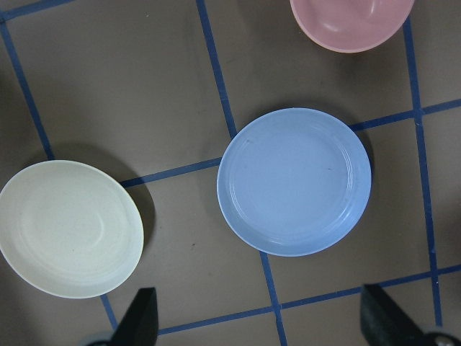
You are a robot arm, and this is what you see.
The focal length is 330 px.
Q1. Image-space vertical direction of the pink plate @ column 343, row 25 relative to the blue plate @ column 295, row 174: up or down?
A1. up

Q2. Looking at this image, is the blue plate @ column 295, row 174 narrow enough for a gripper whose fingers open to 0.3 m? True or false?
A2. true

